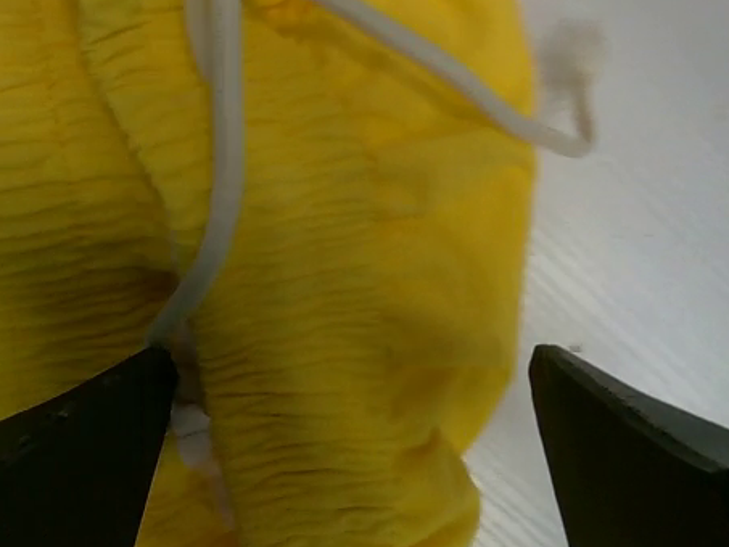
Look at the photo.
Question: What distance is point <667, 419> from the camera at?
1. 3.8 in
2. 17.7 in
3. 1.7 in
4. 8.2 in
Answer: 1.

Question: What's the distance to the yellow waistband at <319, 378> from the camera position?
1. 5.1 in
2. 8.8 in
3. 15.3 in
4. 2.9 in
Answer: 1.

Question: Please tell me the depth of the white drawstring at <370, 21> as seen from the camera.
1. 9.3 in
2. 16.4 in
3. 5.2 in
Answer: 3.

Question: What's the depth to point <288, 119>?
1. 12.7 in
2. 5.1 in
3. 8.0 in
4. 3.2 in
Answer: 2.

